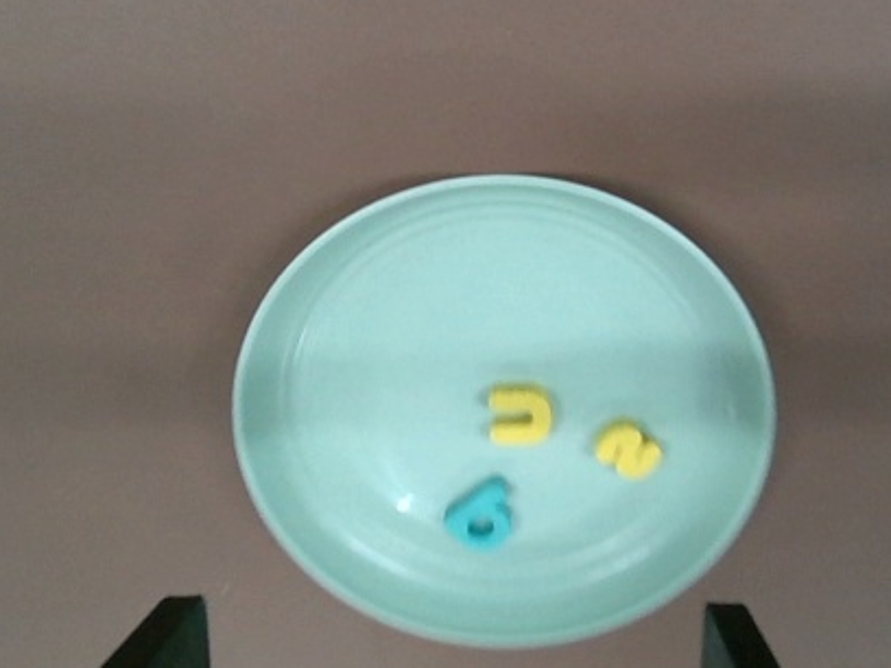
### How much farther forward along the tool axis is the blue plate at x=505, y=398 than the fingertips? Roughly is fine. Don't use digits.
sixteen centimetres

